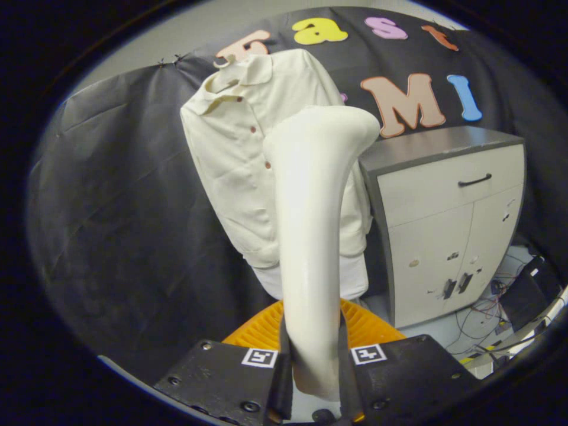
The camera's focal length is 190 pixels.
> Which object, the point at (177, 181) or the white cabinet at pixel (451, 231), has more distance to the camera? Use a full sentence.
Between the white cabinet at pixel (451, 231) and the point at (177, 181), the one that lies farther from the camera is the point at (177, 181).
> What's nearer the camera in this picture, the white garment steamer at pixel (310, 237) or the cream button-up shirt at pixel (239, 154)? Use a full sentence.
Of the cream button-up shirt at pixel (239, 154) and the white garment steamer at pixel (310, 237), the one nearer the lens is the white garment steamer.
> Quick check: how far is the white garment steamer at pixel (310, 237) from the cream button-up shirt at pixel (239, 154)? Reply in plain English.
Straight-line distance, the white garment steamer at pixel (310, 237) to the cream button-up shirt at pixel (239, 154): 40.0 centimetres.
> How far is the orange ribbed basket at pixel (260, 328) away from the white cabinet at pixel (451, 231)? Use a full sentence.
The orange ribbed basket at pixel (260, 328) and the white cabinet at pixel (451, 231) sit about 50.4 centimetres from each other.
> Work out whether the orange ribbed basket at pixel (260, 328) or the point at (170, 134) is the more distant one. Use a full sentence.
Of the two, the orange ribbed basket at pixel (260, 328) and the point at (170, 134), the farther is the point at (170, 134).
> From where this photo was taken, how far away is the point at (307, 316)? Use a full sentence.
Seen from the camera, the point at (307, 316) lies at a depth of 8.3 centimetres.
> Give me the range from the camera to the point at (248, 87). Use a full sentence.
The point at (248, 87) sits 34.8 centimetres from the camera.
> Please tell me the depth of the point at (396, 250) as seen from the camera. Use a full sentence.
The point at (396, 250) has a depth from the camera of 41.5 centimetres.
